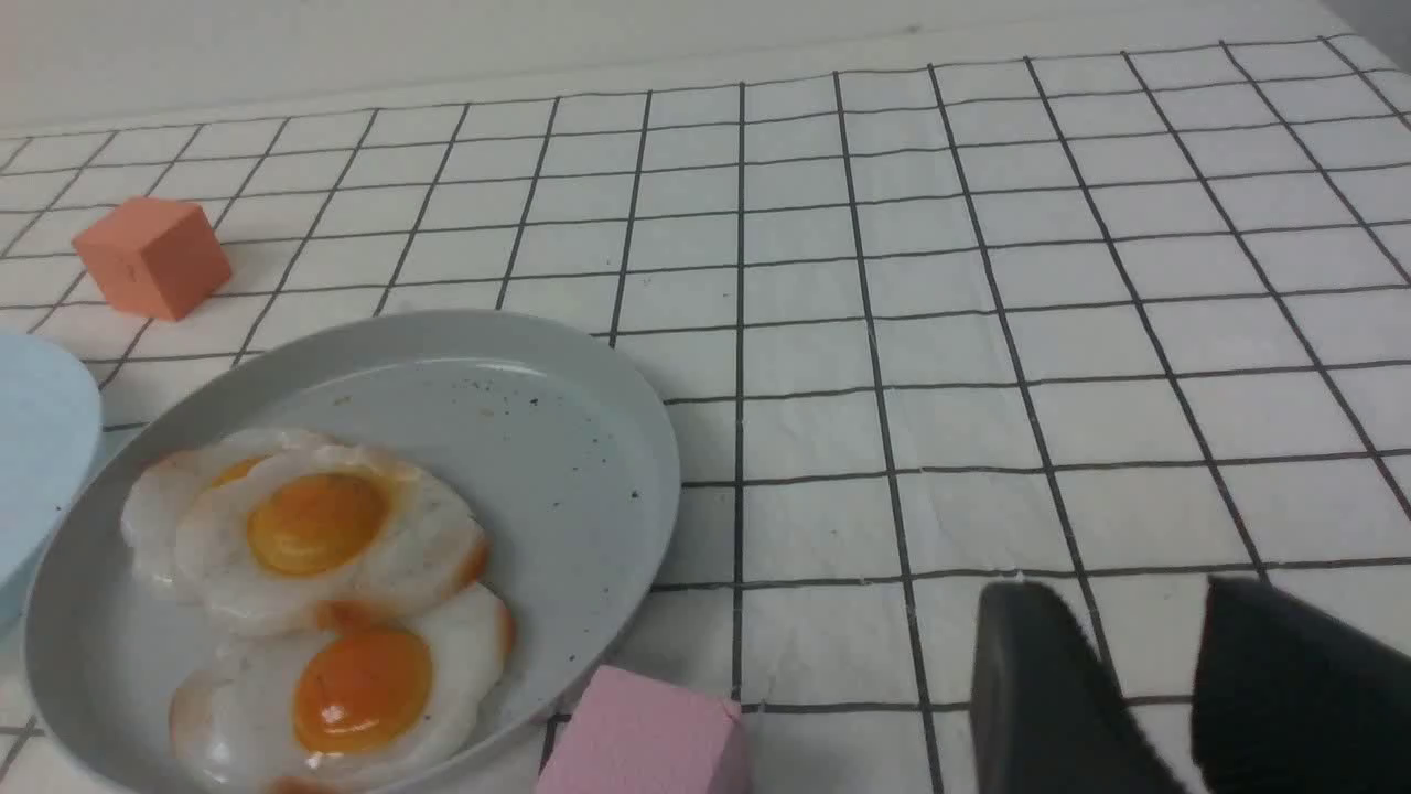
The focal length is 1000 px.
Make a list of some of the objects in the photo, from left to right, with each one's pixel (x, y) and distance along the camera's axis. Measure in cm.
1. light blue plate: [51, 420], 36.2 cm
2. orange cube: [147, 256], 38.7 cm
3. fried egg: [159, 499], 31.5 cm
4. fried egg: [331, 536], 28.6 cm
5. fried egg: [365, 708], 25.5 cm
6. gray plate: [567, 458], 32.7 cm
7. pink cube: [627, 732], 22.0 cm

